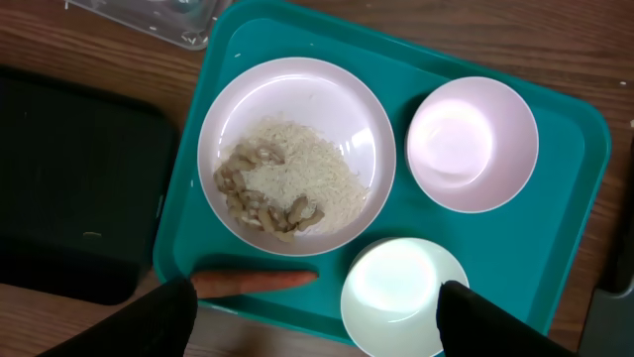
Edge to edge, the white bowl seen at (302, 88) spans 7.3 inches.
